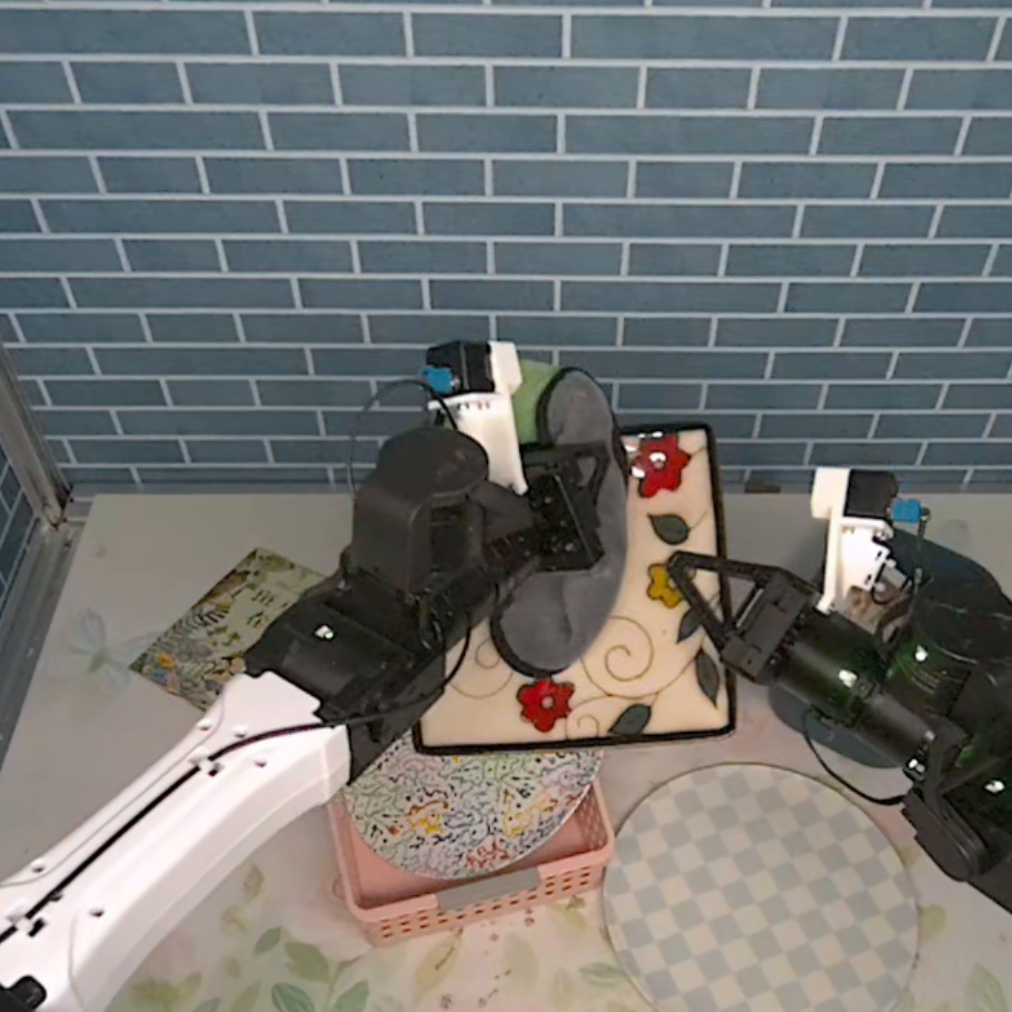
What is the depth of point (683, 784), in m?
0.996
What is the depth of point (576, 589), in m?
0.714
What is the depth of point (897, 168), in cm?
98.4
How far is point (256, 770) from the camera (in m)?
0.512
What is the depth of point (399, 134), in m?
0.958
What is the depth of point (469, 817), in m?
0.943
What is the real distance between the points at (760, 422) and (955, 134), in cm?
34.1
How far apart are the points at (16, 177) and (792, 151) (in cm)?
67.4
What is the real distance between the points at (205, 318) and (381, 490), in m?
0.633
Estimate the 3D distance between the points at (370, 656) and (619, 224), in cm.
61.0
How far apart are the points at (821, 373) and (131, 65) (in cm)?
69.2
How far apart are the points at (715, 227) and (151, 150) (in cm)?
49.6
